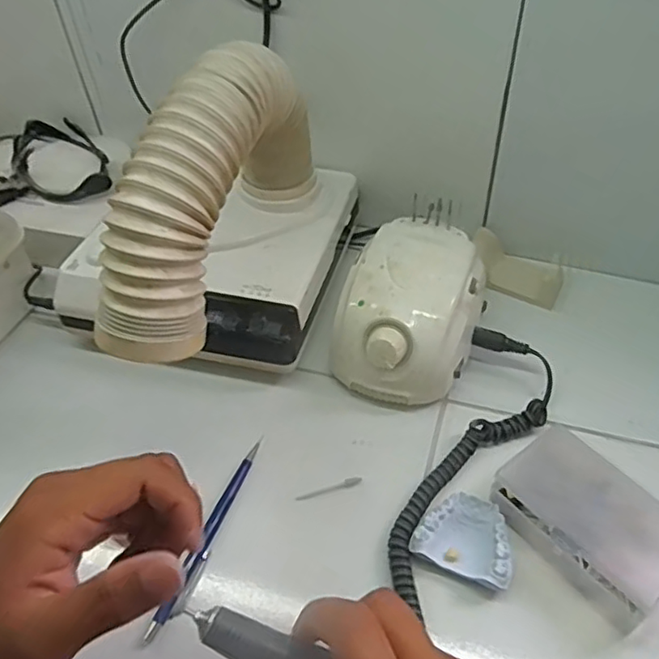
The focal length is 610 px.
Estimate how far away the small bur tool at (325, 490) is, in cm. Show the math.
Edges: (296, 500), (361, 478)
Actual size across the line of sight: about 4.8 cm
Size in pixels = sqrt((361 - 296)^2 + (500 - 478)^2) = 69 px
Distance = focal length * actual size / size in pixels = 610 * 4.8 / 69 = 42.4 cm
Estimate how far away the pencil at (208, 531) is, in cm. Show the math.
Edges: (260, 441), (149, 643)
Actual size across the line of sight: about 15.0 cm
Size in pixels = sqrt((260 - 149)^2 + (643 - 441)^2) = 230 px
Distance = focal length * actual size / size in pixels = 610 * 15.0 / 230 = 39.8 cm
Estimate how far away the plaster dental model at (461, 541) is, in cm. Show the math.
Edges: (413, 531), (513, 573)
Actual size across the line of sight: about 7.0 cm
Size in pixels = sqrt((513 - 413)^2 + (573 - 531)^2) = 108 px
Distance = focal length * actual size / size in pixels = 610 * 7.0 / 108 = 39.5 cm
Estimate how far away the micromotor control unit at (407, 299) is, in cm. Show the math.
Edges: (411, 216), (411, 406)
Actual size across the line of sight: about 15.2 cm
Size in pixels = 406 - 216 = 190 px
Distance = focal length * actual size / size in pixels = 610 * 15.2 / 190 = 48.8 cm
